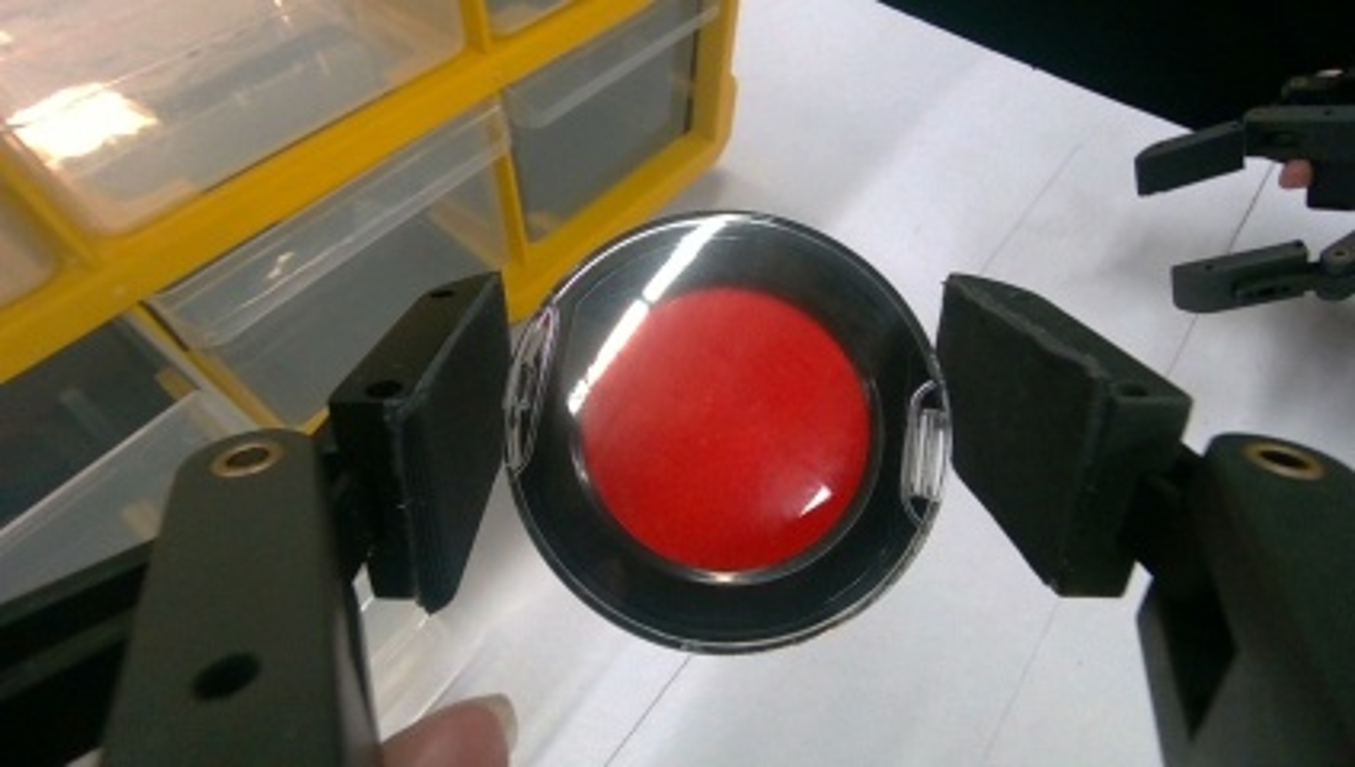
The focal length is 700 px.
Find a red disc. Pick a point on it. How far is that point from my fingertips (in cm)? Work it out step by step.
Where the fingertips would meet: pixel (708, 353), depth ~ 10.8 cm
Red disc: pixel (720, 397), depth ~ 9.0 cm
Ahead = object depth - fingertip depth = 9.0 - 10.8 = -1.8 cm
Right of the fingertips ~ 0.1 cm
Down from the fingertips ~ 0.6 cm
Distance = sqrt(ahead**2 + right**2 + down**2) = sqrt((-1.8)**2 + 0.1**2 + 0.6**2) = 1.9 cm
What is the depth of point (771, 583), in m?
0.085
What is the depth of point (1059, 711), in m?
0.231
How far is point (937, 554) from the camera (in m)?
0.260
